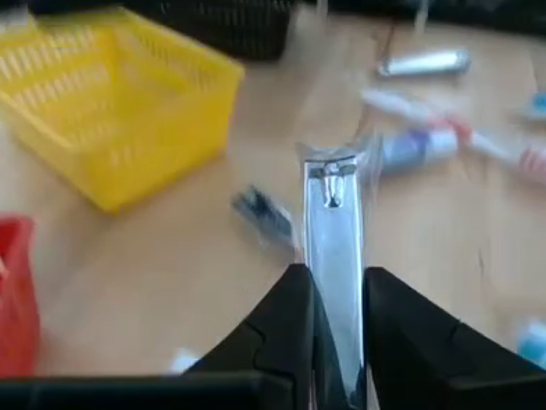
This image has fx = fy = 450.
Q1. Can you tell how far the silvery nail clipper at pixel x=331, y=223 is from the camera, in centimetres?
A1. 10.1 cm

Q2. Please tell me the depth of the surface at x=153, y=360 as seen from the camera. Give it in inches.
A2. 7.6 in

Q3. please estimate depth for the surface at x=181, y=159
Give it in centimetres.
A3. 27.0 cm

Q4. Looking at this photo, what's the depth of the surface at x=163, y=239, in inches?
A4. 9.6 in

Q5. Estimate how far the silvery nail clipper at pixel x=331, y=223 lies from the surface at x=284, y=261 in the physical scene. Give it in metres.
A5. 0.135 m

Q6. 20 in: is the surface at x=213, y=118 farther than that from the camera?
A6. no

